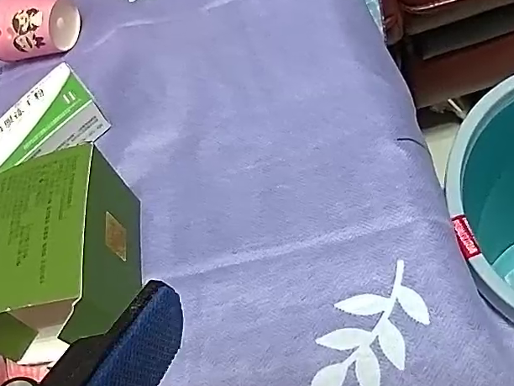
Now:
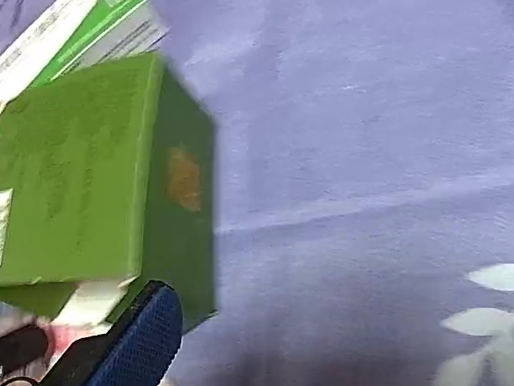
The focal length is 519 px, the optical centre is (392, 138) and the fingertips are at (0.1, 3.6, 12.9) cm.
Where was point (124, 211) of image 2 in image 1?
[74, 257]
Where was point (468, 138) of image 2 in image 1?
[341, 200]
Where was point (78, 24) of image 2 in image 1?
[38, 119]
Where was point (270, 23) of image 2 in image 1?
[192, 118]
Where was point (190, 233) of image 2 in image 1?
[122, 276]
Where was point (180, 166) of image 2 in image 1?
[113, 226]
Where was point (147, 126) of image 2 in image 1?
[89, 194]
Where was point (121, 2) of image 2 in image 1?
[74, 101]
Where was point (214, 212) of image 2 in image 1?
[145, 265]
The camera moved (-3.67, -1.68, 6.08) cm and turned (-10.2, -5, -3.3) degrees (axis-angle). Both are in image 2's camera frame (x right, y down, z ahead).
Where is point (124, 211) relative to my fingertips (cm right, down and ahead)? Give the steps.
Same point in image 1: (74, 257)
Lens distortion: too large to triangulate
Depth ≈ 15.8 cm
Right of the camera ≈ -9.1 cm
Down from the camera ≈ 2.5 cm
Offset = (right, down, depth) − fingertips = (-9.1, 2.5, 15.8) − (0.1, 3.6, 12.9) = (-9.2, -1.1, 2.9) cm
Between the fingers? no
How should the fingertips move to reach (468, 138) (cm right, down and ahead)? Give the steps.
Same point in image 1: (341, 200)
Lens distortion: small
With the camera's turn undone = (341, 200) rotated by (10.2, 5, 3.3) degrees = (386, 105)
Parallax in x = 386 − 468 = -82 px
Pixels from centre = 386 − 392 = -6 px
Depth = (focal length × move right − pixels from centre × move ahead) / parallax = (519 × (-3.67) − (-6) × 6.08) / (-82) = (-1904.73 − (-36.48)) / (-82) = -1868.25 / (-82) = 22.8 cm
Right of the camera = (x − centre x) × depth / focal length = (468 − 392) × 22.8 / 519 = 3.3 cm
Down from the camera = (y − centre y) × depth / focal length = (138 − 138) × 22.8 / 519 = 0.0 cm
Offset = (right, down, depth) − fingertips = (3.3, 0.0, 22.8) − (0.1, 3.6, 12.9) = (3.2, -3.6, 9.9) cm
Between the fingers? no
